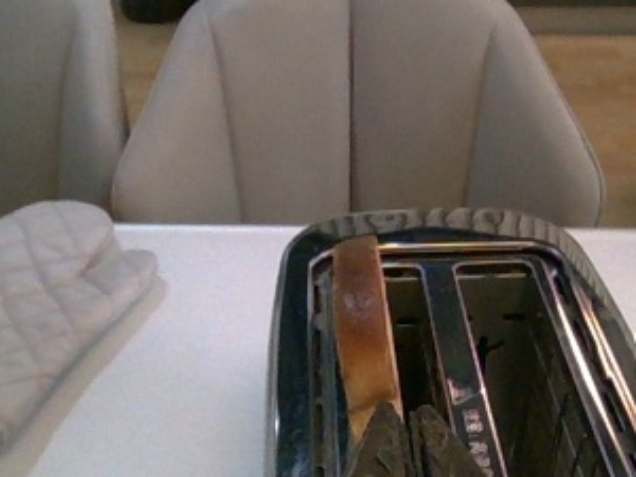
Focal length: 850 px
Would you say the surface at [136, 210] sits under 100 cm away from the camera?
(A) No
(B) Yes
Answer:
(B)
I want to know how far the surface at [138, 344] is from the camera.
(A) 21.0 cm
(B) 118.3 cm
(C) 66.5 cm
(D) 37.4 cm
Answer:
(C)
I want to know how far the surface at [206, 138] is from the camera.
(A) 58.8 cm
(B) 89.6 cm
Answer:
(B)
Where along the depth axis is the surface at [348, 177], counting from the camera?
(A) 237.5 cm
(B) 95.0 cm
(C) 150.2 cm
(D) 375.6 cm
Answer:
(B)
